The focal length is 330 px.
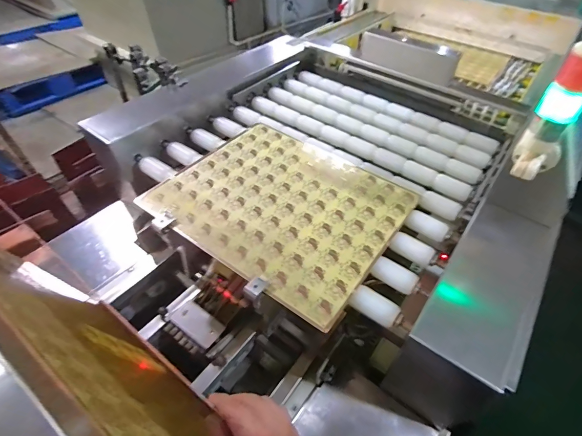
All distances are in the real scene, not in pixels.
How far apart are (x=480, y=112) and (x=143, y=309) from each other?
120.7cm

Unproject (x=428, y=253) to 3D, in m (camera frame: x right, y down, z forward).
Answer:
(0.281, 0.073, 0.645)

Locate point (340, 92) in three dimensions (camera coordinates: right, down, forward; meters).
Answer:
(0.175, -0.437, 1.127)

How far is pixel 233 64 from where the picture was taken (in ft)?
3.714

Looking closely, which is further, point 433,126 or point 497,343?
point 433,126

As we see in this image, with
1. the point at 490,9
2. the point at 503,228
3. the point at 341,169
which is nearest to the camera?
the point at 503,228

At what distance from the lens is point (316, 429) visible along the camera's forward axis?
0.639 m

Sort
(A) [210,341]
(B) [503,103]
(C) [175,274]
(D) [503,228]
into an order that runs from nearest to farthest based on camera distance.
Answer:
1. (D) [503,228]
2. (A) [210,341]
3. (C) [175,274]
4. (B) [503,103]

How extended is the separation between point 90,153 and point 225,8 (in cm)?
197.2

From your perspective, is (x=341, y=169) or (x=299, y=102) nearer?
(x=341, y=169)

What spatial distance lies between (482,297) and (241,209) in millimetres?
507

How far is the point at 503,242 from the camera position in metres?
0.577

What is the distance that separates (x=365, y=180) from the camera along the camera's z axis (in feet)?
2.606

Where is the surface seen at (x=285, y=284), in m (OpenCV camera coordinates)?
(-0.007, 0.122, 0.605)

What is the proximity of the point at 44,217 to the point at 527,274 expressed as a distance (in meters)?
1.242

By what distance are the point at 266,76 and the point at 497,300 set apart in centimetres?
96.0

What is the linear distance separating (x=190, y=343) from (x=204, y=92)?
2.441 feet

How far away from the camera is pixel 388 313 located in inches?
22.78

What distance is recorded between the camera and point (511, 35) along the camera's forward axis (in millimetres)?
1274

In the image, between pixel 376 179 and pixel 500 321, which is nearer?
pixel 500 321

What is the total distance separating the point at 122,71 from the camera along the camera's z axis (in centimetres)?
121.3

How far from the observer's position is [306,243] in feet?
2.189

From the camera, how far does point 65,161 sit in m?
1.106
